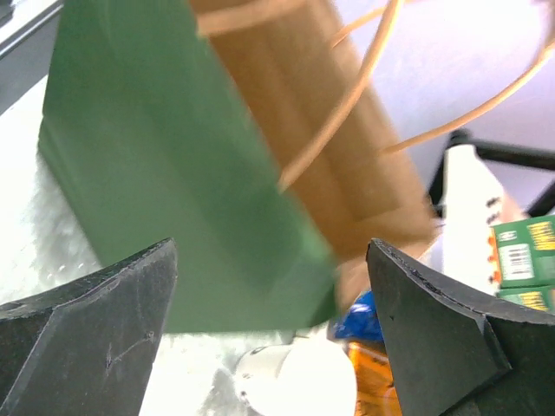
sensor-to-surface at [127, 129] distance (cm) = 18.7
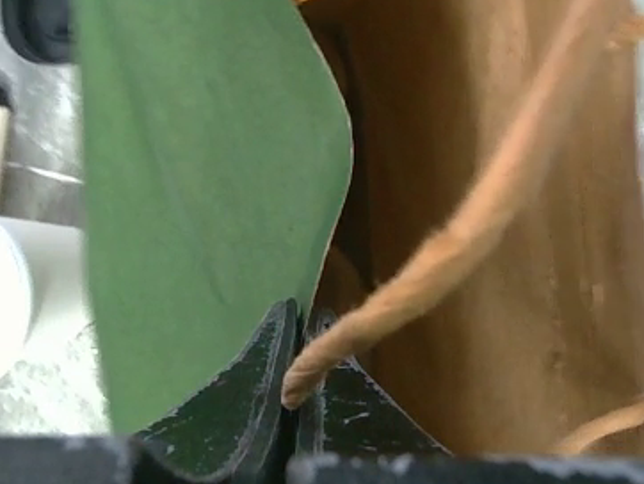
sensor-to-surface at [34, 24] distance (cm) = 43.6
